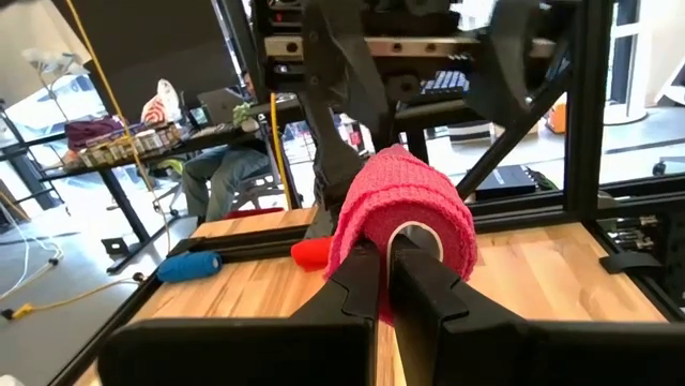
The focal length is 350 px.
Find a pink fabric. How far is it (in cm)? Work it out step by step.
Pixel: (402, 192)
Edges: (341, 210), (469, 212)
Apparent size = √((469 − 341)² + (212 − 210)²) = 128 px
Physical size ≈ 4.0 cm
Distance = focal length × physical size / apparent size = 350 × 4.0 / 128 = 10.9 cm
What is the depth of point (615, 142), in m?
2.340
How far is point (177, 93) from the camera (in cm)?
327.4
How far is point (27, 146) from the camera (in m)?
3.763
